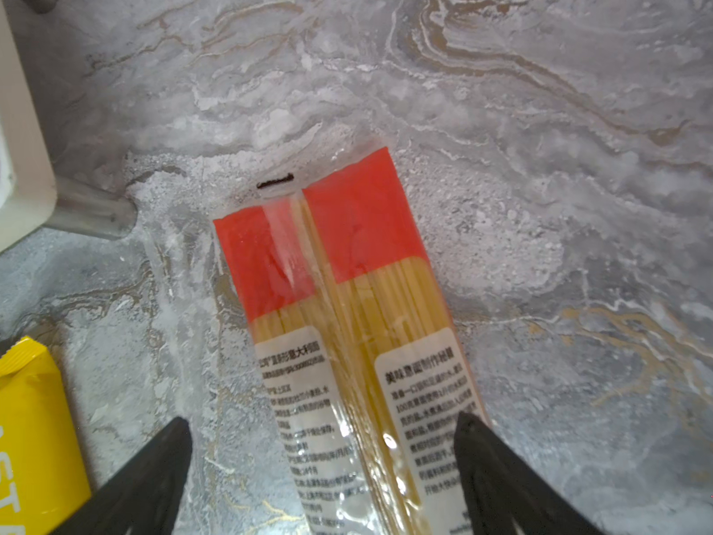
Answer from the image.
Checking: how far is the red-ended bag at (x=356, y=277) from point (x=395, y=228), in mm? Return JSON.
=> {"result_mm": 25}
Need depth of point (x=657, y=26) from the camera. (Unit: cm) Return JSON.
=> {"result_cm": 14.8}
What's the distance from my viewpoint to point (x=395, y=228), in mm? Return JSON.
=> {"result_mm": 125}
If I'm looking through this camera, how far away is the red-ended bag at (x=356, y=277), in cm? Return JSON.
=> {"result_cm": 12.2}
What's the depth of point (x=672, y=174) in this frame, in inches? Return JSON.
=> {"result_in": 5.7}
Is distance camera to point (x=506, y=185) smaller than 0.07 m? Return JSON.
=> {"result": false}
